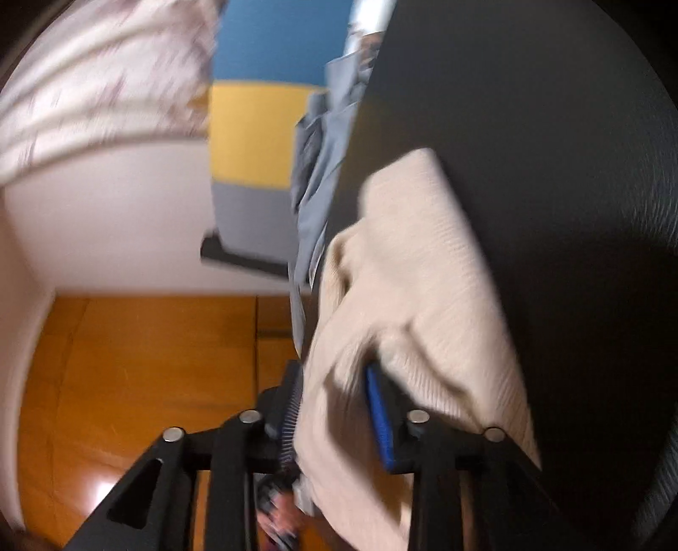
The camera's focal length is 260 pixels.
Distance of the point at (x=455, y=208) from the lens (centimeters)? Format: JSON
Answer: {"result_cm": 10.4}
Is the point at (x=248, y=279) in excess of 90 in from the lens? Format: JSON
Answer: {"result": false}
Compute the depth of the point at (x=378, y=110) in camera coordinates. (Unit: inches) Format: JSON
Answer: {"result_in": 7.0}
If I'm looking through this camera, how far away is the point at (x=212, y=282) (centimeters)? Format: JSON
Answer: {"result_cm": 151.1}
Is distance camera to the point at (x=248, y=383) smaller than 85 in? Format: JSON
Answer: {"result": true}
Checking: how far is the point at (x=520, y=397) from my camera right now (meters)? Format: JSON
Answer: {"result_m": 0.068}
